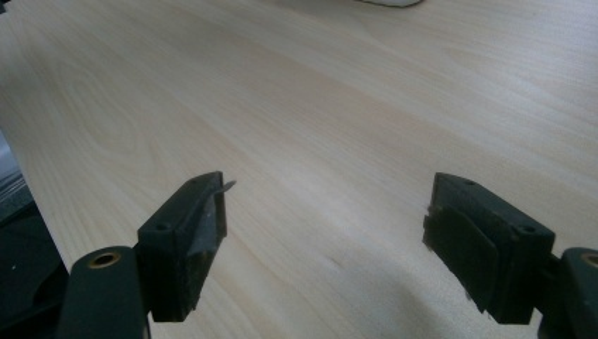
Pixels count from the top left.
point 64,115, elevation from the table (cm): 0.0
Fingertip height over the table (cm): 4.4
